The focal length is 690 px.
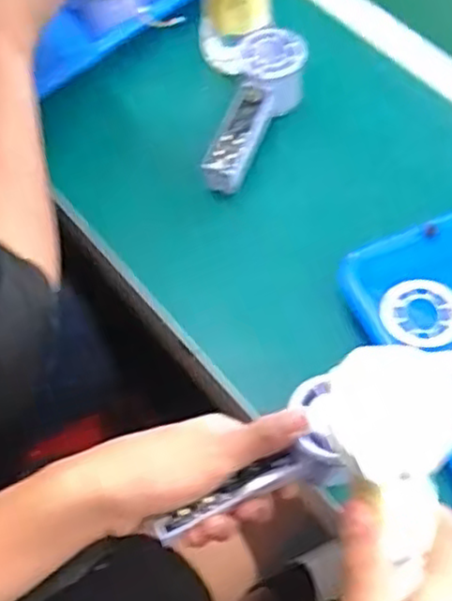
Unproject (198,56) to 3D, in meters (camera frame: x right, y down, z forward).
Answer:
(-0.025, -0.228, 0.651)

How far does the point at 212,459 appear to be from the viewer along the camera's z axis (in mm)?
395

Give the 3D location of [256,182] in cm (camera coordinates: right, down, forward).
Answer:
(2.6, -10.0, 58.2)

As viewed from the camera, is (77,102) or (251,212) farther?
(77,102)

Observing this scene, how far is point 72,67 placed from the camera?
0.64 metres

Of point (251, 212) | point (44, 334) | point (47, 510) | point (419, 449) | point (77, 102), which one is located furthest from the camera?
point (77, 102)

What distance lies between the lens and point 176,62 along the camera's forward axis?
2.137 ft

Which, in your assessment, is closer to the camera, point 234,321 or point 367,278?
point 367,278

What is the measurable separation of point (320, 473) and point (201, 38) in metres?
0.42

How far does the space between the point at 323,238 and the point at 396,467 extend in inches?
12.83

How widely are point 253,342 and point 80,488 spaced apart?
0.25 metres

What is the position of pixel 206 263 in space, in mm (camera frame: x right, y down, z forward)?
(-16, -31, 589)

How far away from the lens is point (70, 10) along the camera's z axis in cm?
61.6

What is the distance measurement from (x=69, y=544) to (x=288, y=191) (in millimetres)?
336

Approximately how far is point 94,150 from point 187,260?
141mm

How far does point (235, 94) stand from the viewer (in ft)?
1.90

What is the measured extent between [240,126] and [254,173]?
40 mm

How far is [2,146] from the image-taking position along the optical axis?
1.563 ft

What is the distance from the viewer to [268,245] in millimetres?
587

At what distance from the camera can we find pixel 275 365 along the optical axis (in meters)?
0.60

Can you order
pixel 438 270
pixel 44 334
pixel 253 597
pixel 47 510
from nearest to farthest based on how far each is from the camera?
pixel 47 510, pixel 44 334, pixel 438 270, pixel 253 597

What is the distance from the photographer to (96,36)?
0.64 meters

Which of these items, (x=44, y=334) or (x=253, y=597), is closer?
(x=44, y=334)
